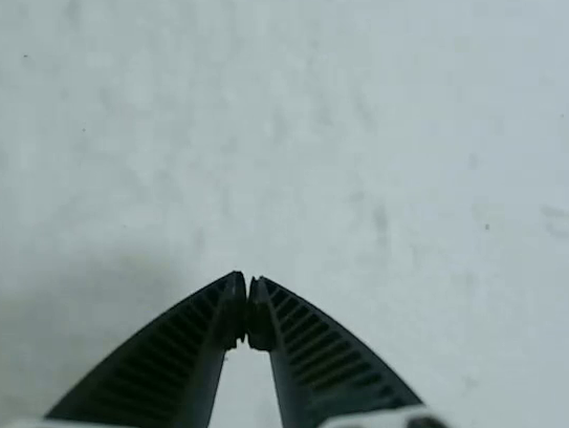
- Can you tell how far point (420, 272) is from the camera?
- Along the camera's viewing axis, point (420, 272) is 7.7 inches out.
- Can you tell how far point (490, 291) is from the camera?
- Along the camera's viewing axis, point (490, 291) is 8.1 inches out.
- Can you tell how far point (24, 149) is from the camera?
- Along the camera's viewing axis, point (24, 149) is 6.3 inches out.
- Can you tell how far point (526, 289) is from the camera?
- Along the camera's viewing axis, point (526, 289) is 8.3 inches out.
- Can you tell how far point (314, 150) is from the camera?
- Along the camera's viewing axis, point (314, 150) is 7.6 inches out.
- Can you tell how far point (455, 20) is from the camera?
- Along the camera's viewing axis, point (455, 20) is 8.9 inches out.
